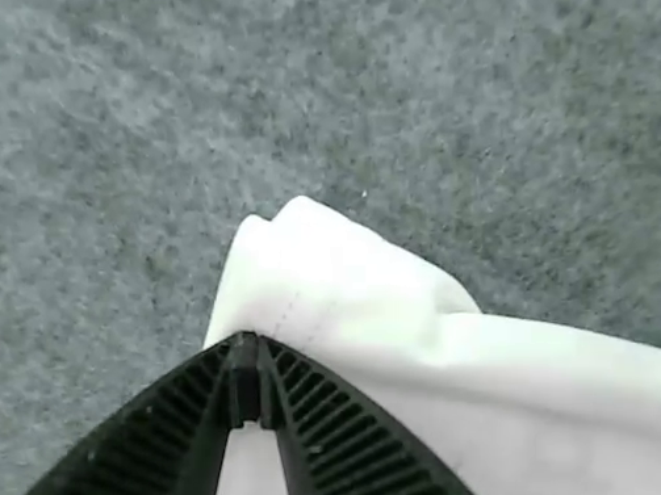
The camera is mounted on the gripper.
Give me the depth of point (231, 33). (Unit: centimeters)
11.7 cm.
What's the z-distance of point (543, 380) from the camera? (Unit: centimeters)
12.3 cm.
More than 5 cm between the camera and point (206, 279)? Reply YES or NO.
YES.
